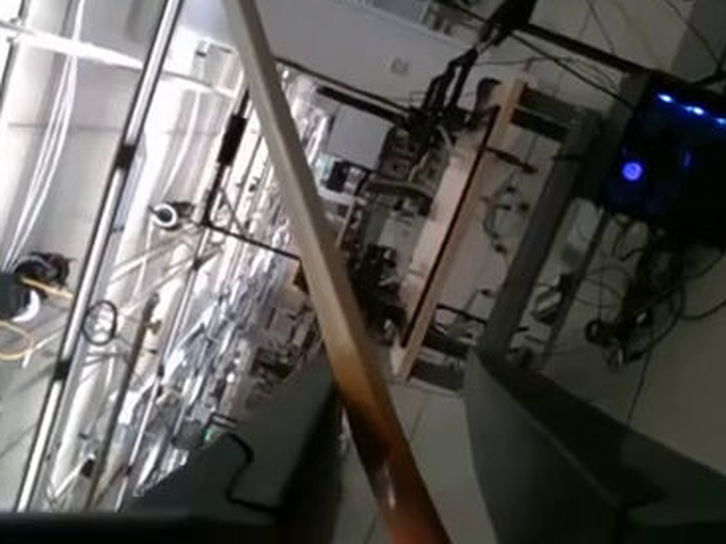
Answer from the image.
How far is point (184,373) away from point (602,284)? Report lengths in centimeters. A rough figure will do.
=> 314
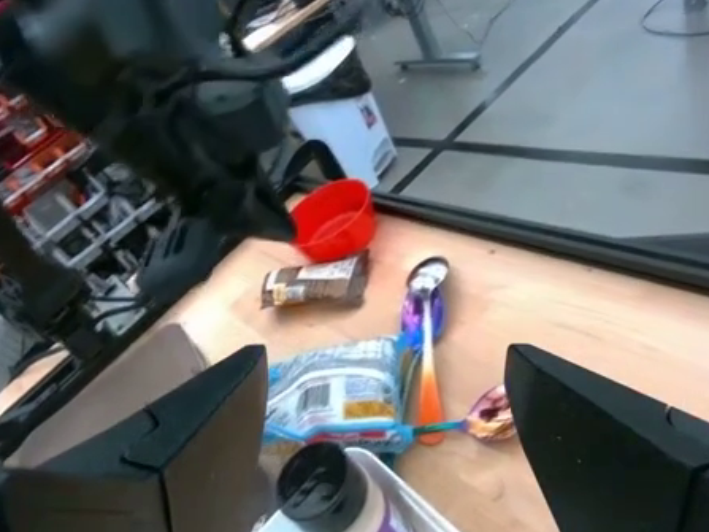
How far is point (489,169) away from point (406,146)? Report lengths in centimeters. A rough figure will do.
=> 59
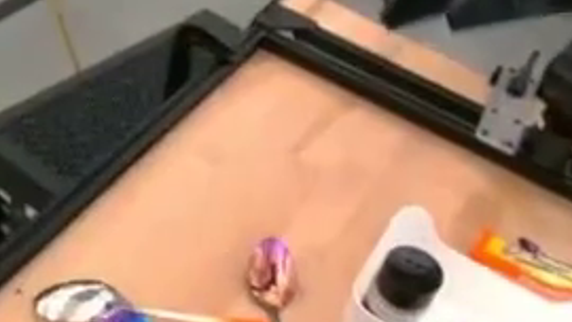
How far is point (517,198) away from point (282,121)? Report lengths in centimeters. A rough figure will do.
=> 28
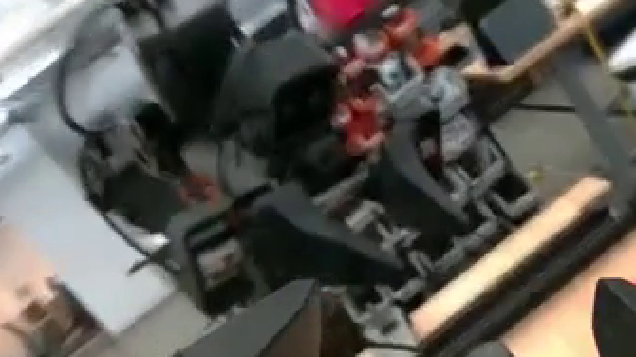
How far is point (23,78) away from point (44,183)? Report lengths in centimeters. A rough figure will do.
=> 76
